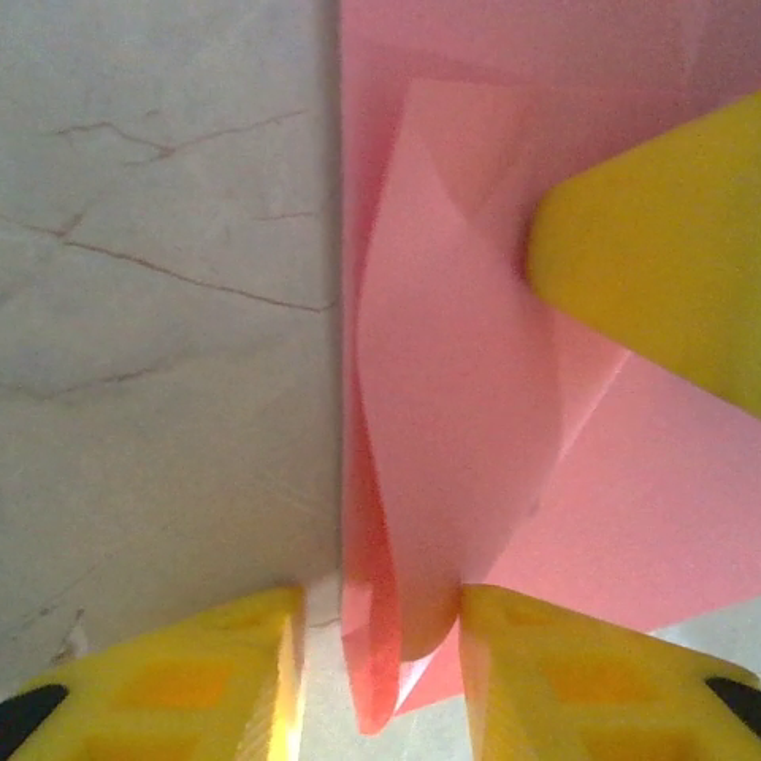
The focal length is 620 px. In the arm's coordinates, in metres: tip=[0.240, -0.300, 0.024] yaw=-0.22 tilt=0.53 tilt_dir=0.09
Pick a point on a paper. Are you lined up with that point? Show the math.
Paper: pixel (641, 508)
Going straight down, the gripper lands at: (365, 597)
Gap right in the picture: about 0.063 m
Gap up in the picture: about 0.000 m
Picture right, in the arm's axes = (cos(yaw), sin(yaw)) = (cos(-0.22), sin(-0.22)) = (0.976, -0.218)
Picture up, in the arm's axes = (-sin(yaw), cos(yaw)) = (0.218, 0.976)
Move = gap right * picture right + gap up * picture up = 0.063 * (0.976, -0.218) + 0.000 * (0.218, 0.976) = (0.061, -0.014) m
Goal = tip + move = (0.240, -0.300) + (0.061, -0.014) = (0.301, -0.314) m
Length of the move = sqrt(0.061^2 + (-0.014)^2) = 0.063 m
Lined up (within 0.02 m)? 0.063 >= 0.02, so no
